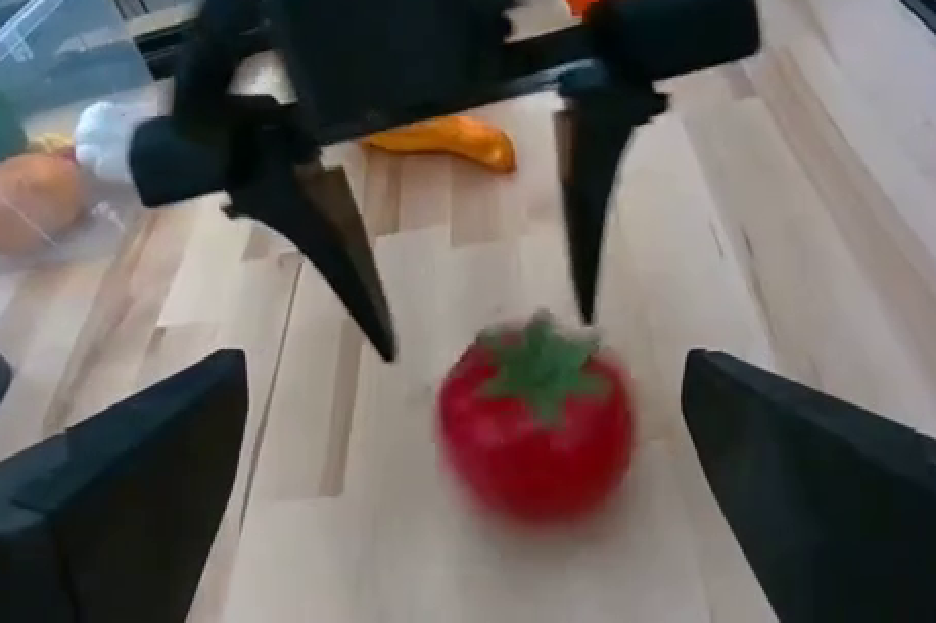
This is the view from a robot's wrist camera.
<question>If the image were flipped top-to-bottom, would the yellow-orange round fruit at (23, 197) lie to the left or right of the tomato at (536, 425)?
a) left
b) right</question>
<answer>a)</answer>
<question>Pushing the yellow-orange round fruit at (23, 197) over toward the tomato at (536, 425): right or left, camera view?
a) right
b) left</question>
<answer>a)</answer>
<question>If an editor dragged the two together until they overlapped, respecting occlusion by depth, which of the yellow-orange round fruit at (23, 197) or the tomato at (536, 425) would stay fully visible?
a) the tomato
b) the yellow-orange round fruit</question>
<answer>a)</answer>
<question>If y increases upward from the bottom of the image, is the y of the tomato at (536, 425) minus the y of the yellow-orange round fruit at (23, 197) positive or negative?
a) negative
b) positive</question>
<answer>a)</answer>
